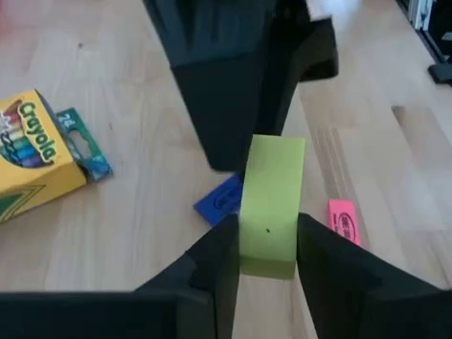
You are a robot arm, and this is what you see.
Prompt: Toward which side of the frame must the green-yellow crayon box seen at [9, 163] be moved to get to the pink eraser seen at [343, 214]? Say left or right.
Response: right

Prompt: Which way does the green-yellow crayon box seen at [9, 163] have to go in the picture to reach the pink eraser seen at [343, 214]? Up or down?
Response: down

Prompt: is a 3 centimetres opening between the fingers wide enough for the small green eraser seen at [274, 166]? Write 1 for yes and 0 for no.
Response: 1

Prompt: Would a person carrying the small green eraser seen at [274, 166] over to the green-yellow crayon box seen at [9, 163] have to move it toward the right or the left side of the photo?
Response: left

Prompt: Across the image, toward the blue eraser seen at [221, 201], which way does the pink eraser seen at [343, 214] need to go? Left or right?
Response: left

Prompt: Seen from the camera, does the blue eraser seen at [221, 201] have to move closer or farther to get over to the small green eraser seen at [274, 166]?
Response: closer

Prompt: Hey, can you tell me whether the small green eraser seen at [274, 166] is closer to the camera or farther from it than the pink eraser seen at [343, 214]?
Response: closer

